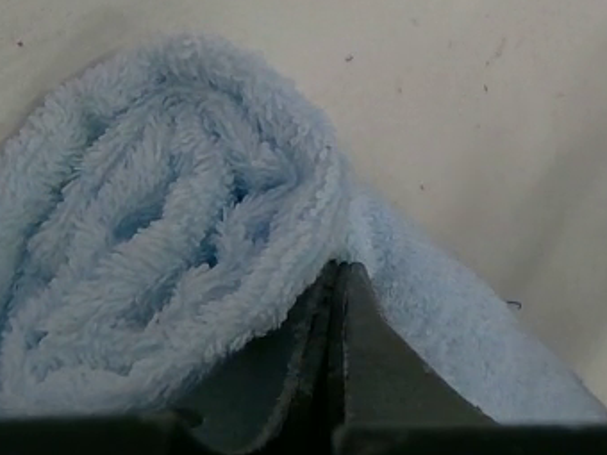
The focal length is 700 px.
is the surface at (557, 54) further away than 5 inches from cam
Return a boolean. true
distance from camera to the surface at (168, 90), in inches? 5.2
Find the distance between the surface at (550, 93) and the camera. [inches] 10.1
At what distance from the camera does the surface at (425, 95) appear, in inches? 8.0
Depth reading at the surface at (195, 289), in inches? 4.7
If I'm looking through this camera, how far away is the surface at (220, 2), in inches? 6.0
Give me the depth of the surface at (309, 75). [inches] 6.8
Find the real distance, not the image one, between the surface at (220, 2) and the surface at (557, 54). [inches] 6.2
